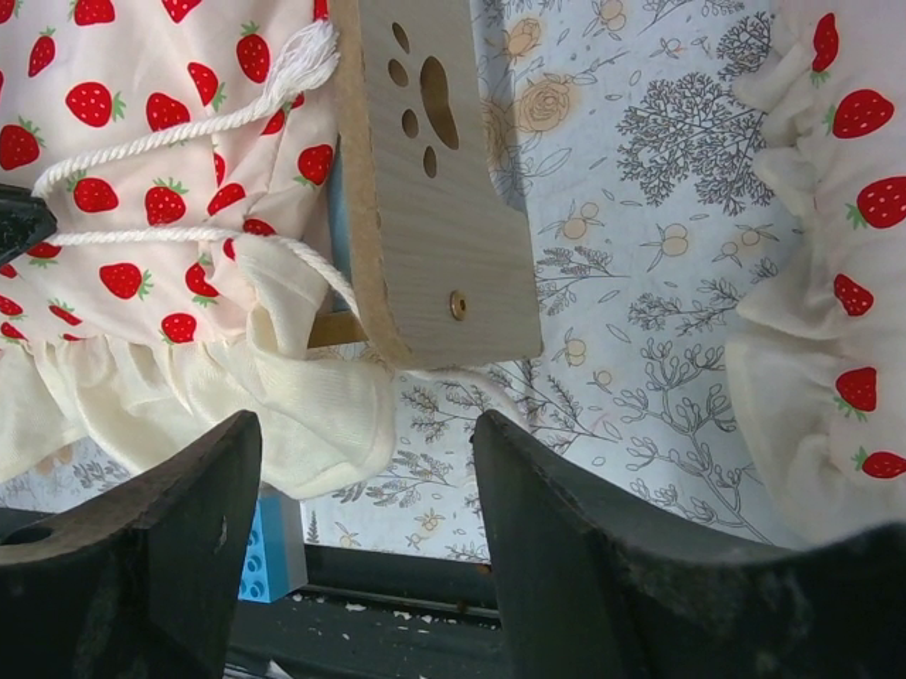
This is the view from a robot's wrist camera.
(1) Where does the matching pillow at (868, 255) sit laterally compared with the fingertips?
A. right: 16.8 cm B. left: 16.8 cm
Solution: A
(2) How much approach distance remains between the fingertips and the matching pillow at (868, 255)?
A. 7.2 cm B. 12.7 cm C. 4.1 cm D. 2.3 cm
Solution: A
